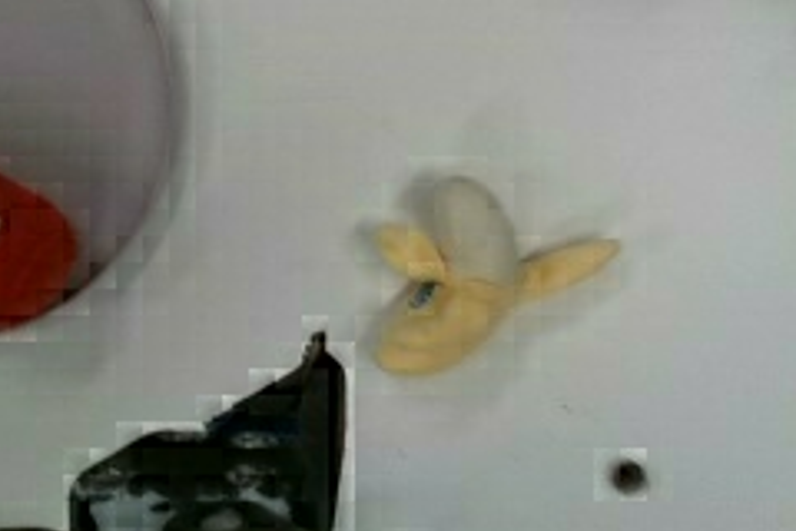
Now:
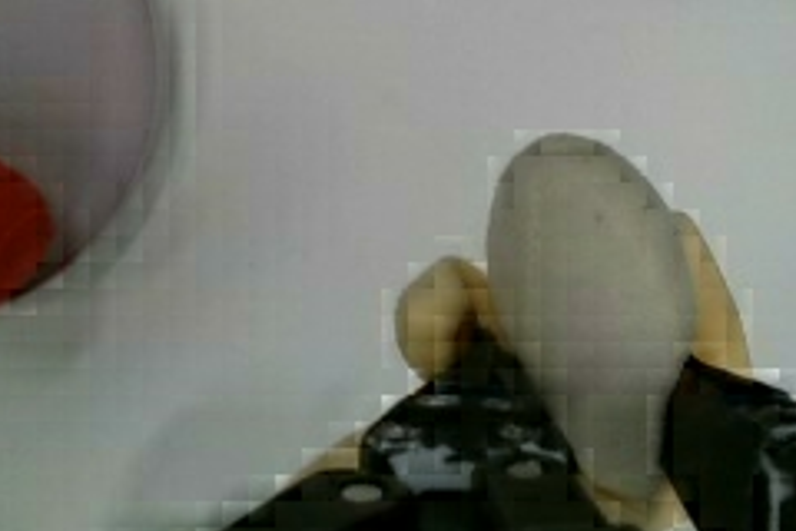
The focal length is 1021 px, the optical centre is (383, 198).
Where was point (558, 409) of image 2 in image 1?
moved
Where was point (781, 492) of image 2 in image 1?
on the gripper
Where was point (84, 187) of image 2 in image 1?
[108, 213]
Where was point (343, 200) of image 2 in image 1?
[346, 220]
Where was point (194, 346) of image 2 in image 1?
[211, 358]
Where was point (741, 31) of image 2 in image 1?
[706, 57]
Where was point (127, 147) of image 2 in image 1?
[147, 176]
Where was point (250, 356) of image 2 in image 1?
[264, 366]
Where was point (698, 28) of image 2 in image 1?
[667, 55]
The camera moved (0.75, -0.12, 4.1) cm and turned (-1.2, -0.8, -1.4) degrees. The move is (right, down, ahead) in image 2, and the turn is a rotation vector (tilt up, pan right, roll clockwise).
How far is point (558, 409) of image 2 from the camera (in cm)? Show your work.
Match in image 1: it moved, so can't triangulate
Depth: about 16.0 cm
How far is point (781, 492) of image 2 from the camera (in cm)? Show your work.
Match in image 1: it moves with the camera, so can't triangulate
Depth: about 12.3 cm
